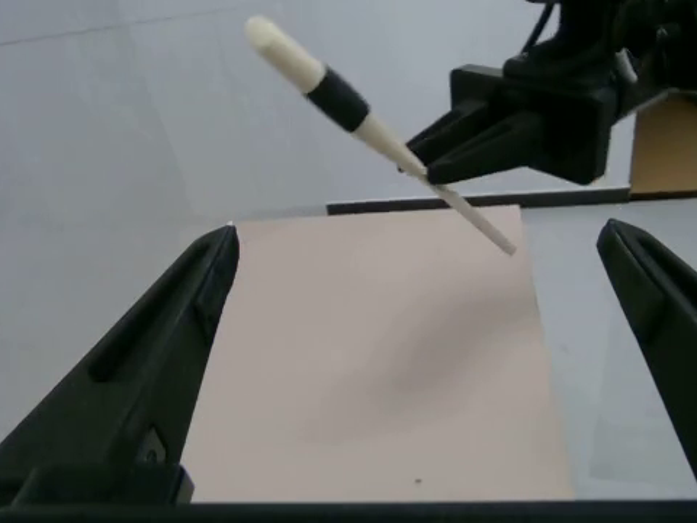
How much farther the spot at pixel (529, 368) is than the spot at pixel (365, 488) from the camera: 0.096 metres.
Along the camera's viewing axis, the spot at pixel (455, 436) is 0.461 metres out.
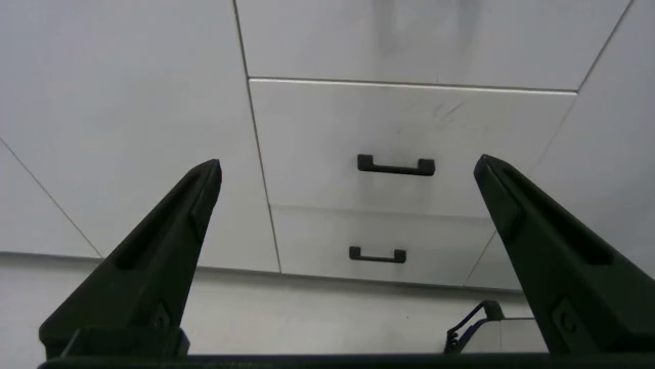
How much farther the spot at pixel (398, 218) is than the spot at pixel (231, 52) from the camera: 0.170 metres.
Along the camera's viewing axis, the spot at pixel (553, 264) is 0.084 metres out.
